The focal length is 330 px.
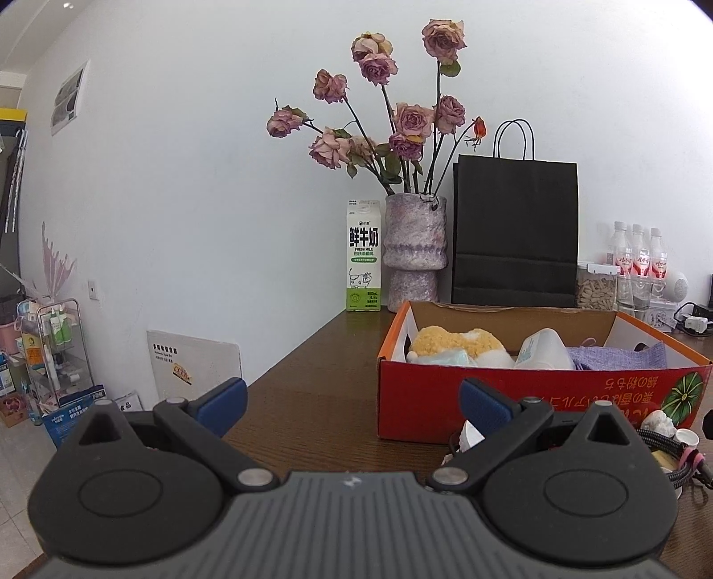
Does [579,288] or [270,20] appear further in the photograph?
[270,20]

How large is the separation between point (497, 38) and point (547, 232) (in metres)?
0.524

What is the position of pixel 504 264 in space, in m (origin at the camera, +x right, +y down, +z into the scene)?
(0.293, -0.065, 0.600)

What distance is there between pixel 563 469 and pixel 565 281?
0.636 m

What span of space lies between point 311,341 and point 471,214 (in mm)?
385

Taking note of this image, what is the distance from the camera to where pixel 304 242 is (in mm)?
821

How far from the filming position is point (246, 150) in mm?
816

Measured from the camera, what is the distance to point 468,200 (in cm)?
60.3

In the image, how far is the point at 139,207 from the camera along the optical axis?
0.957 m

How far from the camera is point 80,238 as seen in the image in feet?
3.583

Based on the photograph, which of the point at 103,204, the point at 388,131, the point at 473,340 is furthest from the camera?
the point at 103,204

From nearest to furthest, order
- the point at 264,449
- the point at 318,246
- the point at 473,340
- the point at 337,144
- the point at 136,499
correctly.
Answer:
the point at 136,499, the point at 264,449, the point at 473,340, the point at 337,144, the point at 318,246

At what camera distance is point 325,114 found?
744 millimetres

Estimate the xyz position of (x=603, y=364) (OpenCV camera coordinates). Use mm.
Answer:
(275, 74, 285)

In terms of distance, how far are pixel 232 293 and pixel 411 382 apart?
0.777 metres

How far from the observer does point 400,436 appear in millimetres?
250

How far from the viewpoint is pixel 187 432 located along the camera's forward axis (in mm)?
74

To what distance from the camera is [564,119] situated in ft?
1.935

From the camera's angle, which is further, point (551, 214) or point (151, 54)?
point (151, 54)

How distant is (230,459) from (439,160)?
2.429 feet

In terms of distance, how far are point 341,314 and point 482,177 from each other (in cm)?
39.9

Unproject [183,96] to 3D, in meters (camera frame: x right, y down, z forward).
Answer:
(-0.556, -0.660, 0.838)

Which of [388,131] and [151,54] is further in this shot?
[151,54]
